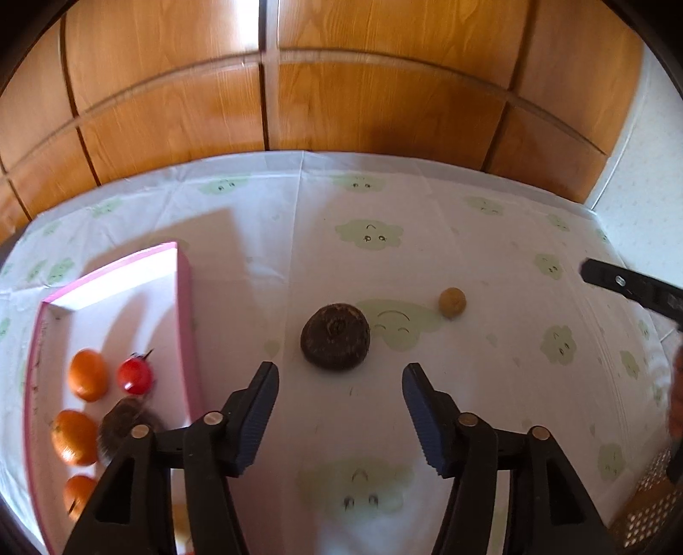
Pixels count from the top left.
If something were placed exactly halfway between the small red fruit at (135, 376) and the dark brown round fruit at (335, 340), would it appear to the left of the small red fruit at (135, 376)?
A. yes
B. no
B
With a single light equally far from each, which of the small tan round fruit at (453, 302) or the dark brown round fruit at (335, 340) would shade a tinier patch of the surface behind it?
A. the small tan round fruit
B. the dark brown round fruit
A
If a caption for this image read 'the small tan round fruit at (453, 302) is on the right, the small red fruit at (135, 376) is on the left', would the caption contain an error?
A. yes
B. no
B
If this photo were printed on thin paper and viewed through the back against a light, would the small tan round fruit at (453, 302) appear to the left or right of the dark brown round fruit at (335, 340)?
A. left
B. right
A
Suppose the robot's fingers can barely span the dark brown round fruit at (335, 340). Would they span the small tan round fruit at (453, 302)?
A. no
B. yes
B
